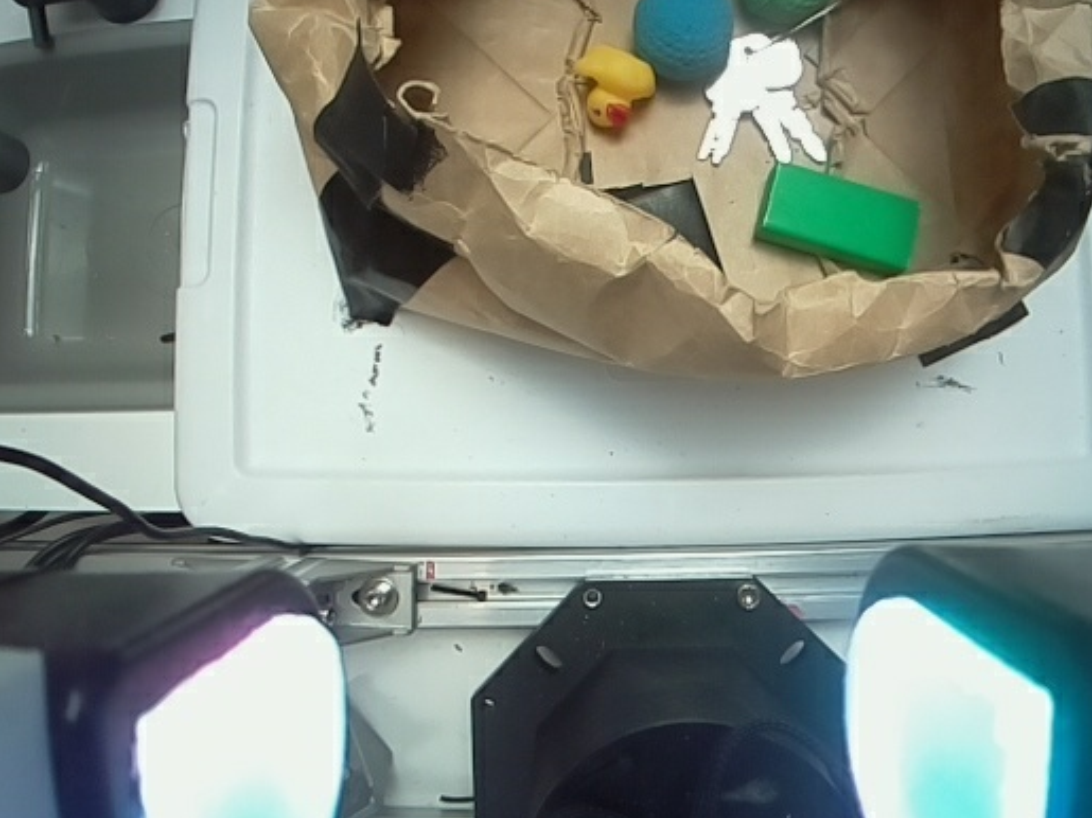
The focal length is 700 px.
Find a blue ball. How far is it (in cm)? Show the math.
Pixel: (681, 20)
Edge pixels: (635, 27), (732, 27)
Size in the image = 732 - 635 = 97 px
Actual size: about 3.9 cm
Distance from the camera = focal length * actual size / size in the image = 700 * 3.9 / 97 = 28.1 cm
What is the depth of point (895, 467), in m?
0.29
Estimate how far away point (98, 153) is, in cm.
31.7
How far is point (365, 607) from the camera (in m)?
0.29
